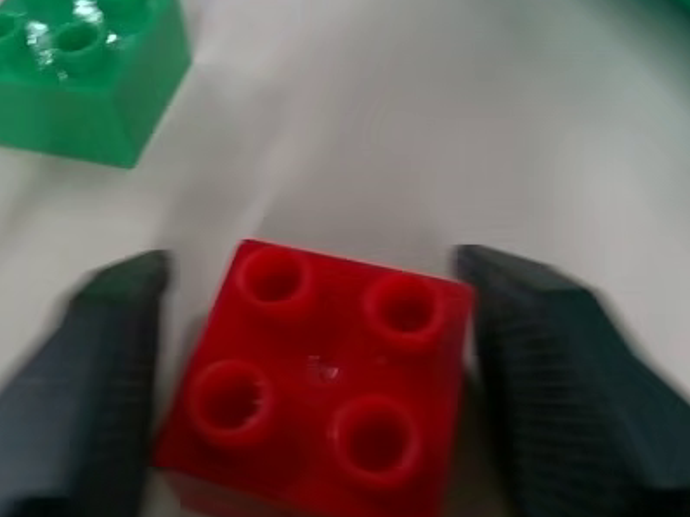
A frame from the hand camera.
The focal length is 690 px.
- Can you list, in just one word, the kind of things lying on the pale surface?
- Blocks
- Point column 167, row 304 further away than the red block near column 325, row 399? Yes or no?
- yes
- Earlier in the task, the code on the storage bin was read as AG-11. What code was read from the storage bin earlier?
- The code read from the storage bin was AG-11.
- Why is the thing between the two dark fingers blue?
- It isn't blue; the thing between the fingers is red.
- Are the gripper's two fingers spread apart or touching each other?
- Spread apart
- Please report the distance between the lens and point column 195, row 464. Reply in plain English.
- Around 7.7 cm.
